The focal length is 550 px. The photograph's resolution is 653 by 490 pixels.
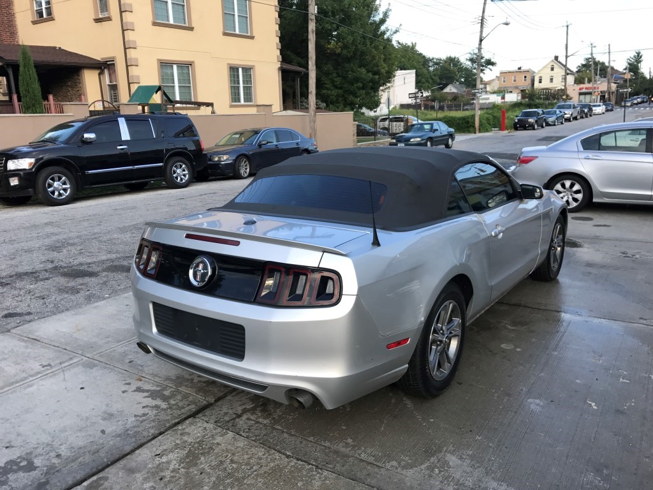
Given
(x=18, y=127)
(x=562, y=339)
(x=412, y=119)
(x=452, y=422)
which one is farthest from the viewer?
(x=412, y=119)

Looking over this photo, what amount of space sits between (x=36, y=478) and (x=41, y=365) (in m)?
1.44

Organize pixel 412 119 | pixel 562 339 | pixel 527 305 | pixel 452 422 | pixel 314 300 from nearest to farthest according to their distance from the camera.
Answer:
pixel 314 300
pixel 452 422
pixel 562 339
pixel 527 305
pixel 412 119

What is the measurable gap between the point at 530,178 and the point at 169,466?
329 inches

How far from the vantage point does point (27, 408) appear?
11.4 feet

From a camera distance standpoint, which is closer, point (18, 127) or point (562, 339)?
point (562, 339)

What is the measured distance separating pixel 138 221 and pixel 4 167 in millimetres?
3862

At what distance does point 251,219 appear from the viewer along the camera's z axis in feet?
11.6

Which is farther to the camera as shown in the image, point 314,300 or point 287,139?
point 287,139

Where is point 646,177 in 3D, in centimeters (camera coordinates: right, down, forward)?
(499, -106, 856)

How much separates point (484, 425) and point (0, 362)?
11.4 ft

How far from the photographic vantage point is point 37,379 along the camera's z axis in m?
3.83

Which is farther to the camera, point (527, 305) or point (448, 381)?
point (527, 305)

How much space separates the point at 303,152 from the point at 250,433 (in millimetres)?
15562

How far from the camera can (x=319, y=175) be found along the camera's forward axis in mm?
4098

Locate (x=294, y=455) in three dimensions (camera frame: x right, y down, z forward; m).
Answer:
(-0.17, 1.14, 2.97)

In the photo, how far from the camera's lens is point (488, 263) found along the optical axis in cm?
403

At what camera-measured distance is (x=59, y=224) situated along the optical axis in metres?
9.43

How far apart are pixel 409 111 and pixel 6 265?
182 ft

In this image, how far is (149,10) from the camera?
20594mm

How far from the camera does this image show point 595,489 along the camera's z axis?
266 cm

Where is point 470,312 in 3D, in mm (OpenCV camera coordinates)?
(1009, 476, 3854)

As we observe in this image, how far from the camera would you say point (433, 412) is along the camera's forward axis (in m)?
3.39
